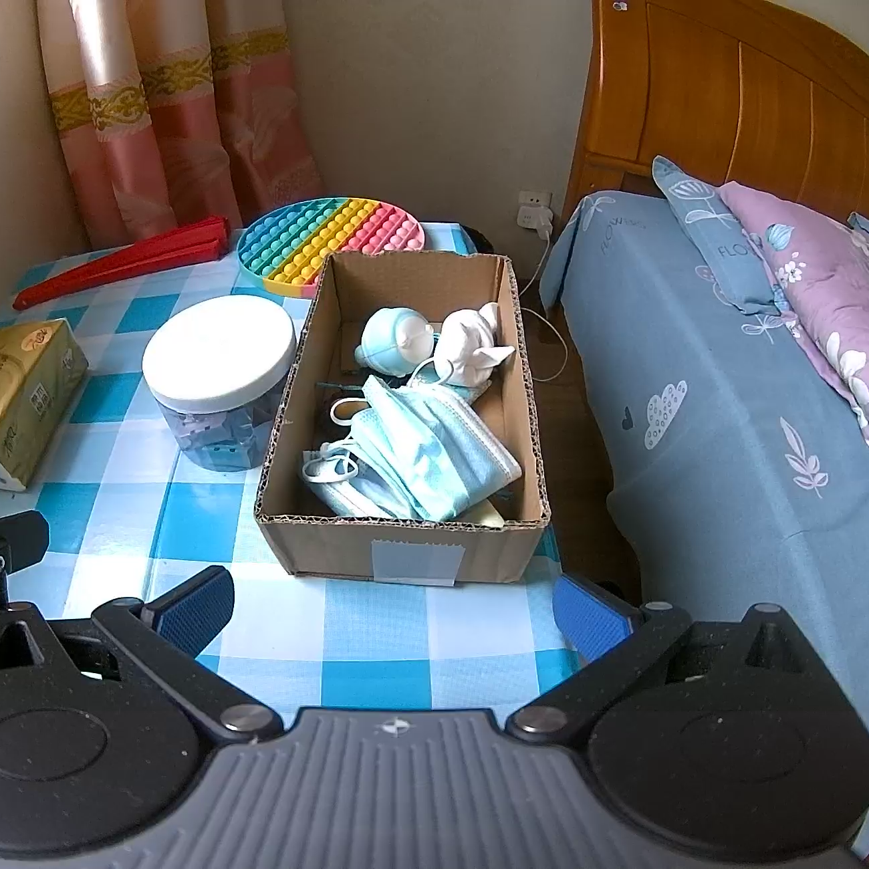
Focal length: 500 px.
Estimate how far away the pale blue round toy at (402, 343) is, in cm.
34.0
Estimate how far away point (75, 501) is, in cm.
29.8
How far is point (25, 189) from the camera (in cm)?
45.5
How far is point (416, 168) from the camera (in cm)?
106.0
